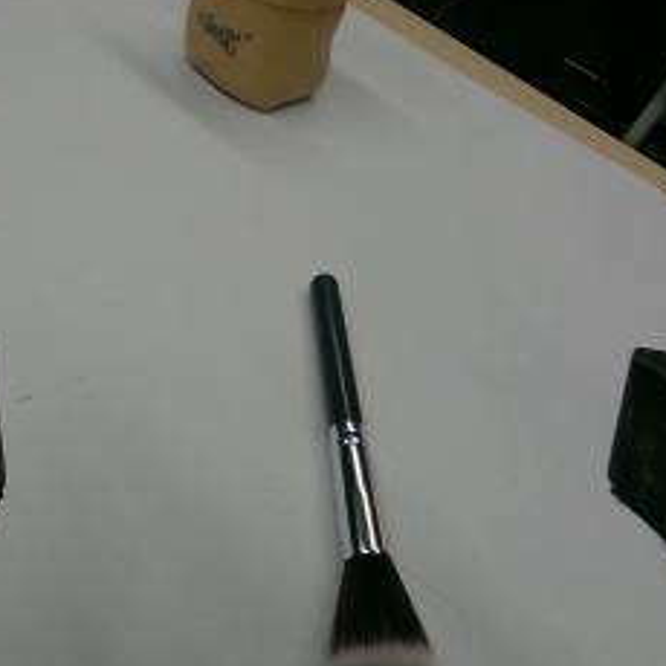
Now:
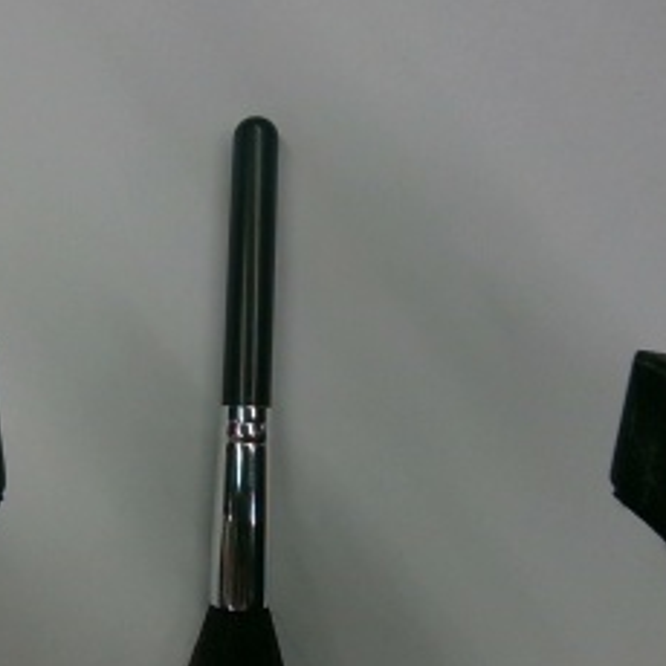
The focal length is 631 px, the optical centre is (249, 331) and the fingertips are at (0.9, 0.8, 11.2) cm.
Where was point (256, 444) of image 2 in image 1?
[360, 447]
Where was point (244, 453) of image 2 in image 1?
[355, 449]
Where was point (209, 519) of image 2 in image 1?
[332, 507]
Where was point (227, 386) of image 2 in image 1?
[331, 414]
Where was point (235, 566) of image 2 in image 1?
[362, 523]
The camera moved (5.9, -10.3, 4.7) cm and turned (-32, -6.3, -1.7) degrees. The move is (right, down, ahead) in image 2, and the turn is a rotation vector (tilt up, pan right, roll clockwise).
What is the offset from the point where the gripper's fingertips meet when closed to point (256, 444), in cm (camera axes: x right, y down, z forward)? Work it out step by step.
In image 1: (360, 447)
Lens distortion: small
With the camera's turn undone = (360, 447) rotated by (32, 6.3, 1.7) degrees = (445, 84)
Disparity in y = 84 - 444 = -360 px
Pixels from centre = 84 - 331 = -247 px
Depth = (focal length * move down - pixels from centre * move ahead) / disparity = (631 * (-10.3) - (-247) * 4.7) / (-360) = (-6499.3 - (-1160.9)) / (-360) = -5338.4 / (-360) = 14.8 cm
Right of the camera = (x - centre x) * depth / focal length = (256 - 249) * 14.8 / 631 = 0.2 cm
Down from the camera = (y - centre y) * depth / focal length = (444 - 331) * 14.8 / 631 = 2.7 cm
Offset = (right, down, depth) - fingertips = (0.2, 2.7, 14.8) - (0.9, 0.8, 11.2) = (-0.7, 1.9, 3.6) cm
Would closing now pinch that exact spot? no
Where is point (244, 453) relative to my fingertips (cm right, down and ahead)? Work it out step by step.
In image 1: (355, 449)
Lens distortion: small
With the camera's turn undone = (355, 449) rotated by (32, 6.3, 1.7) degrees = (440, 86)
Disparity in y = 86 - 453 = -367 px
Pixels from centre = 86 - 331 = -245 px
Depth = (focal length * move down - pixels from centre * move ahead) / disparity = (631 * (-10.3) - (-245) * 4.7) / (-367) = (-6499.3 - (-1151.5)) / (-367) = -5347.8 / (-367) = 14.6 cm
Right of the camera = (x - centre x) * depth / focal length = (244 - 249) * 14.6 / 631 = -0.1 cm
Down from the camera = (y - centre y) * depth / focal length = (453 - 331) * 14.6 / 631 = 2.8 cm
Offset = (right, down, depth) - fingertips = (-0.1, 2.8, 14.6) - (0.9, 0.8, 11.2) = (-1.0, 2.0, 3.4) cm
Would closing now pinch that exact spot? no
